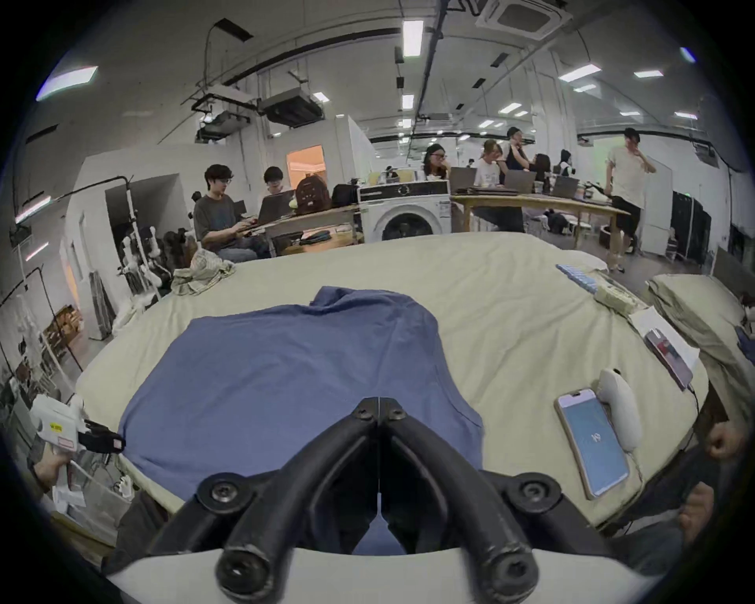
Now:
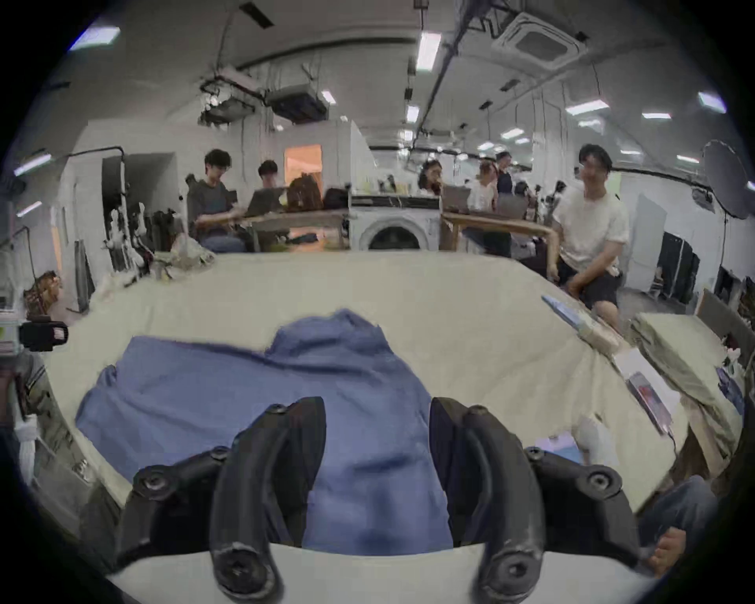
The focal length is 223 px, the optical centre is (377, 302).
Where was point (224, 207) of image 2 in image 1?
[232, 219]
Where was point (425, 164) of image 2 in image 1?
[427, 149]
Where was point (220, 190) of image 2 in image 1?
[227, 203]
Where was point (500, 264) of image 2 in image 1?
[513, 239]
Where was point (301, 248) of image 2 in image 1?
[316, 247]
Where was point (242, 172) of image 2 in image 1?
[246, 182]
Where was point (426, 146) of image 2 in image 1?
[426, 132]
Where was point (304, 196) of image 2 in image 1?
[313, 196]
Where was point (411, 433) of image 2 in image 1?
[439, 398]
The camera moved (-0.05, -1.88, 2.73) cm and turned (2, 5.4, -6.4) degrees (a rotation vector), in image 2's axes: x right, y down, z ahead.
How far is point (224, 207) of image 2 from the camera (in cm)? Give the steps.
In image 1: (232, 219)
Lens distortion: too large to triangulate
Depth by eye ≈ 155.1 cm
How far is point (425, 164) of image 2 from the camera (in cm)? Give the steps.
In image 1: (427, 149)
Lens distortion: too large to triangulate
Depth by eye ≈ 186.1 cm
